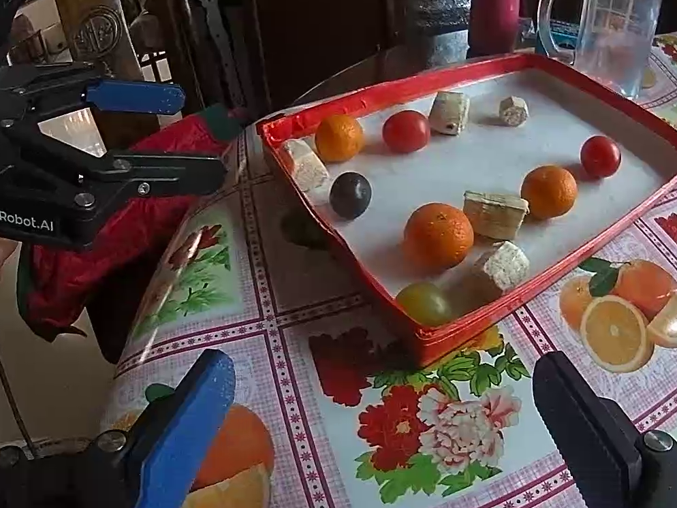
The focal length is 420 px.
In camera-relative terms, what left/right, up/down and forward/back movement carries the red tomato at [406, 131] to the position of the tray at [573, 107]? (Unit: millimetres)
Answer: 164 to the right, 50 up, 67 forward
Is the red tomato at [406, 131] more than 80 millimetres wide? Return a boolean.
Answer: False
